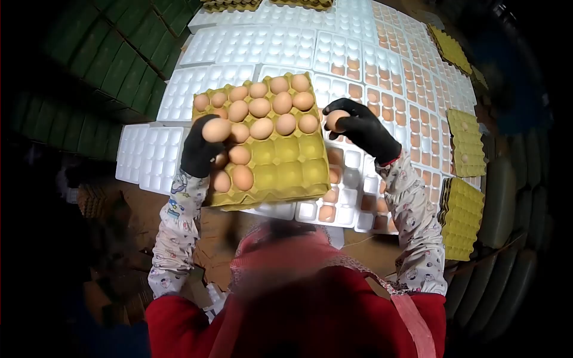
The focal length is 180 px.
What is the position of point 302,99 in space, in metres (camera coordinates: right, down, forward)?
(0.047, -0.158, 0.364)

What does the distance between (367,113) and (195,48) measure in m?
0.757

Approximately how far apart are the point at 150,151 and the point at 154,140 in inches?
1.79

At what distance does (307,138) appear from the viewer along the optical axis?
38.1 centimetres

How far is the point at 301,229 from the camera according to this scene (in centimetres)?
48.1

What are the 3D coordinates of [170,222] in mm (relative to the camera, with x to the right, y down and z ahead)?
(-190, 83, 267)

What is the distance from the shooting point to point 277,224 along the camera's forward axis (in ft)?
1.750

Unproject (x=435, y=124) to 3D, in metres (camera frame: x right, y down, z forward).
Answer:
(0.640, -0.204, 0.537)

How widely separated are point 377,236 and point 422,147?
1.094m

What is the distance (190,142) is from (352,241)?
4.631ft

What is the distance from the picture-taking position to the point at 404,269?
23.7cm

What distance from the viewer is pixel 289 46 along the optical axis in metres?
0.581

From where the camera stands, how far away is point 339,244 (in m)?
0.488

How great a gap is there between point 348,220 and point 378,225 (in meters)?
0.117

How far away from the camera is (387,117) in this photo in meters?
0.557

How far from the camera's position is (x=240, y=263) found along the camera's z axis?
0.254 meters

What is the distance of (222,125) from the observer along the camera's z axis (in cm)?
27.7

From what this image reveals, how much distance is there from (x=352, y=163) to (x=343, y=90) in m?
0.254
